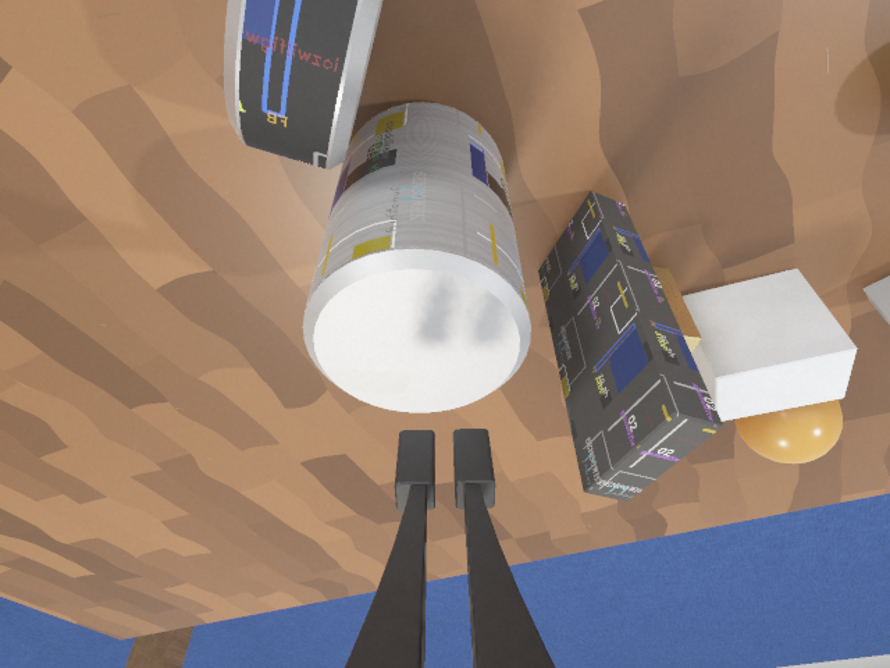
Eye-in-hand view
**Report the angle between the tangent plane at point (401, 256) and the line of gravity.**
43 deg

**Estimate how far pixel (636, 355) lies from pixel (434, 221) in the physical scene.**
86 mm

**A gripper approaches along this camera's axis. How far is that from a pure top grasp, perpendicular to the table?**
45 deg

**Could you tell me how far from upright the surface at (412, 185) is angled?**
0 deg

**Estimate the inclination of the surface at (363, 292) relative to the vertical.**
90 deg

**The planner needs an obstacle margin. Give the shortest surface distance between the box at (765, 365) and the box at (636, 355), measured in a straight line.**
63 mm

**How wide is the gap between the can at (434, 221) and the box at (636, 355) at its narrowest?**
38 mm

